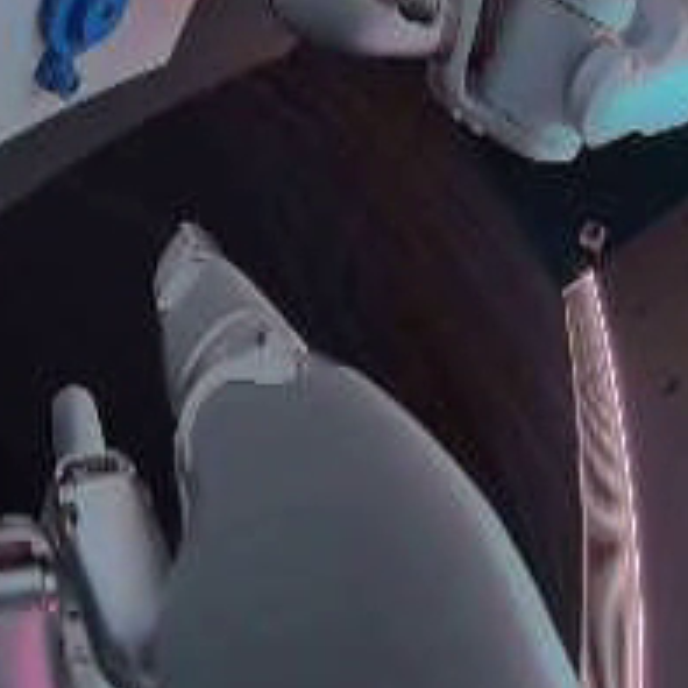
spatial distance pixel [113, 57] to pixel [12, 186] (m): 0.11
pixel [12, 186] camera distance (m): 0.29
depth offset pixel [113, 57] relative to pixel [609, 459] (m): -1.58
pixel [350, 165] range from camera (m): 1.42
